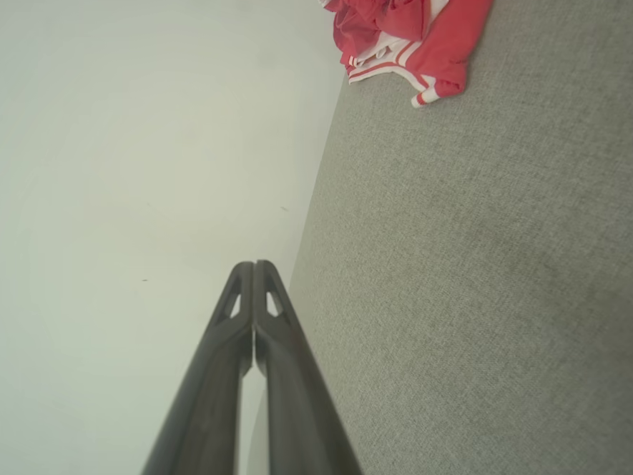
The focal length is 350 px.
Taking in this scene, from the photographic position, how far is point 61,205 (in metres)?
0.569

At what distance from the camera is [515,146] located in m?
0.196

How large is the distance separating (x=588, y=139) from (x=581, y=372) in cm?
9.5

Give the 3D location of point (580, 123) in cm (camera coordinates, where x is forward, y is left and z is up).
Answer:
(16.8, -11.2, 4.9)

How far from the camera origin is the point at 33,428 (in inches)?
27.36

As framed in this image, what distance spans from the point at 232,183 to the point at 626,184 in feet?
1.789

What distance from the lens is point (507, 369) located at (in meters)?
0.172

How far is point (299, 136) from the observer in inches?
24.05

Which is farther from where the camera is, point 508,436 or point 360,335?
point 360,335

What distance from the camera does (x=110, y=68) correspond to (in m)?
0.521

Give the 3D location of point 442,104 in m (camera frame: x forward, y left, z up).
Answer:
(0.263, -0.085, 0.092)

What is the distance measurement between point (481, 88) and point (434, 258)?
0.342 ft

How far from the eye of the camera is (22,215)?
1.836 feet

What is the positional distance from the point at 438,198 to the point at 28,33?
621 mm

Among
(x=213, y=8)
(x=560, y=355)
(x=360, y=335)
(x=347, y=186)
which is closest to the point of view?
(x=560, y=355)

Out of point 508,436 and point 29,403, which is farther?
point 29,403

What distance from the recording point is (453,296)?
0.702 ft

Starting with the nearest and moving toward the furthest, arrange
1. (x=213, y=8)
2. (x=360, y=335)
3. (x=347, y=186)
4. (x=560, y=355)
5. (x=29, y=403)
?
(x=560, y=355) < (x=360, y=335) < (x=347, y=186) < (x=213, y=8) < (x=29, y=403)

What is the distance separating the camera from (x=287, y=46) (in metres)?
0.563

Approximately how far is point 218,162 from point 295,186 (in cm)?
14.0

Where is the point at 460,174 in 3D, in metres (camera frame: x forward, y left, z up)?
(0.229, -0.086, 0.038)

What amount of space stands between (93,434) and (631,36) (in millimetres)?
1018

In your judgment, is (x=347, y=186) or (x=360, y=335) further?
(x=347, y=186)
